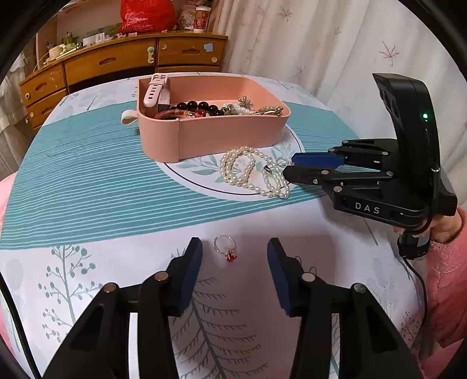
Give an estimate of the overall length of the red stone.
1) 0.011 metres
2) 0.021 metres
2)

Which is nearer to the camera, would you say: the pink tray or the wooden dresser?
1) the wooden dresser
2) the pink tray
2)

